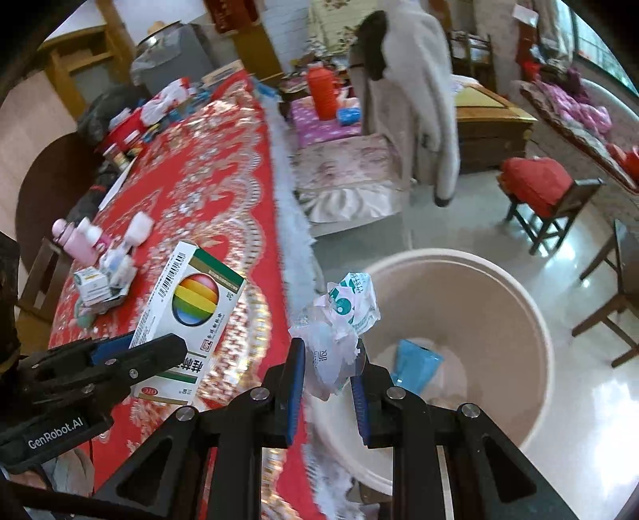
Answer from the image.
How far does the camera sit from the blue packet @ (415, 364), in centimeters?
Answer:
Approximately 41cm.
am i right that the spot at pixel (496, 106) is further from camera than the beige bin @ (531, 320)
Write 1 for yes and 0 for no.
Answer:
1
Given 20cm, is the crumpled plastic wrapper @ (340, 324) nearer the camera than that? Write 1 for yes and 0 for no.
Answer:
1
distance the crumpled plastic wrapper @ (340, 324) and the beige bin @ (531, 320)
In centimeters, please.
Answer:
Roughly 24cm in a straight line.
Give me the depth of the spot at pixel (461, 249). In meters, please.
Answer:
Roughly 1.01m.
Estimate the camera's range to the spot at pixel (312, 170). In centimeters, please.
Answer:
Maybe 78cm.
